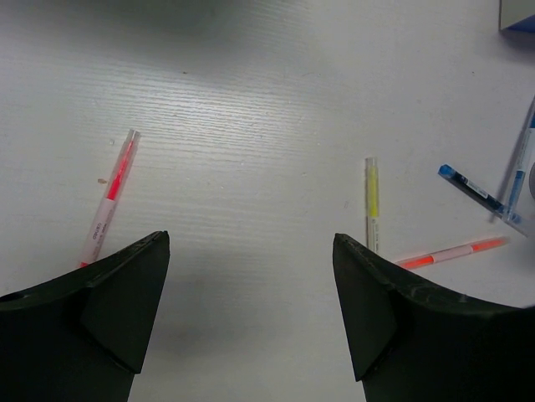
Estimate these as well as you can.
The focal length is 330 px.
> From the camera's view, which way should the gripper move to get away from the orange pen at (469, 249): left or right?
left
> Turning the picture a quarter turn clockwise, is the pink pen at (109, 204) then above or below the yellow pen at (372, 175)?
above
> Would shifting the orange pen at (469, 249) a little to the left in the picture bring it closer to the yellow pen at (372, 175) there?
yes
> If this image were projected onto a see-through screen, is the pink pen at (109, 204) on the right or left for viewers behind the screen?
right
